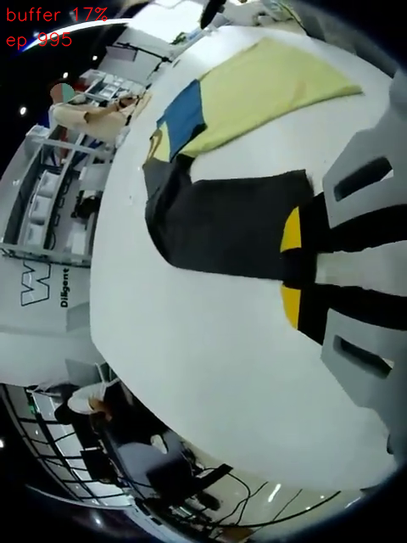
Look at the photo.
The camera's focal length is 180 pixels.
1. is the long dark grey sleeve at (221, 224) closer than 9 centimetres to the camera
No
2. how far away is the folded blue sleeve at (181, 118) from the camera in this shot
28.5 centimetres
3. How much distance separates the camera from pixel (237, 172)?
17.0 centimetres
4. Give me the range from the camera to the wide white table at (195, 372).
18.4 centimetres
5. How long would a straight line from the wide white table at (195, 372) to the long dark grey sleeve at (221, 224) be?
16.7 centimetres
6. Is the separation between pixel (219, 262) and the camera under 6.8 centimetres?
No
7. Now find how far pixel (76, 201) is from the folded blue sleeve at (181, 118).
272.1 centimetres
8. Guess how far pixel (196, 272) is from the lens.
20.1 centimetres
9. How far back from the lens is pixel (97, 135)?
95.4 centimetres
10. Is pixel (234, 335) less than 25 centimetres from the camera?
Yes
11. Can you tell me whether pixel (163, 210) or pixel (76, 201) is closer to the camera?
Pixel (163, 210)
